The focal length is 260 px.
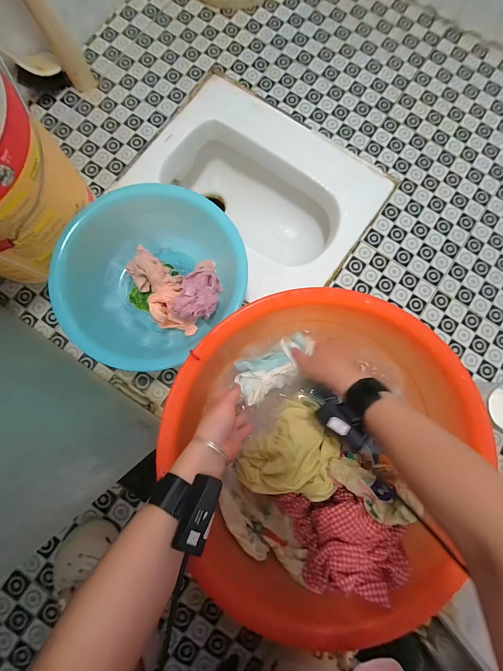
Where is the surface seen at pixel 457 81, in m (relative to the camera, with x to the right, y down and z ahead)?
(0.473, -0.584, 0.596)

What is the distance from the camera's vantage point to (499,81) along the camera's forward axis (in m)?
0.594

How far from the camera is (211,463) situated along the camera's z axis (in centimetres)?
32.8

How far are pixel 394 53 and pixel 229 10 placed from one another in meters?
0.411

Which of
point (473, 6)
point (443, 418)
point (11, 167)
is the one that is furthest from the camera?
point (473, 6)

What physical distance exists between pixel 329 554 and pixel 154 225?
0.609 m

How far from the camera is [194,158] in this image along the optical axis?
2.105 ft

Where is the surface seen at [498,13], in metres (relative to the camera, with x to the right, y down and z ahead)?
(0.533, -0.693, 0.559)

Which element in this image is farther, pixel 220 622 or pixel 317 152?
pixel 317 152

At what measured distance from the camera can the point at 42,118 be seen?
588 millimetres

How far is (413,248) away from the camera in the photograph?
1.819 feet

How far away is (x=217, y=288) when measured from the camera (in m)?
0.501

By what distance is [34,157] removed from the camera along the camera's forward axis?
1.177ft

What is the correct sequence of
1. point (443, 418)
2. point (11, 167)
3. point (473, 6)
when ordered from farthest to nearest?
point (473, 6), point (443, 418), point (11, 167)

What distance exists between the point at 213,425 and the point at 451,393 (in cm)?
36.0

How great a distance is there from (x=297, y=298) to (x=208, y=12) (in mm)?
786

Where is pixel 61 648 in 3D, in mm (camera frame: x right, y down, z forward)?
(-154, 254, 211)

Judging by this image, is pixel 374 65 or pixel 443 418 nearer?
pixel 443 418

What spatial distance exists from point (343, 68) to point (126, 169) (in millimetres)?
562

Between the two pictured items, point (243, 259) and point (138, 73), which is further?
point (138, 73)

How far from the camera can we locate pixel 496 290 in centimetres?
53.3

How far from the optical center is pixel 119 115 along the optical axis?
23.45 inches

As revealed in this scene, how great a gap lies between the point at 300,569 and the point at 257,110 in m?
0.902
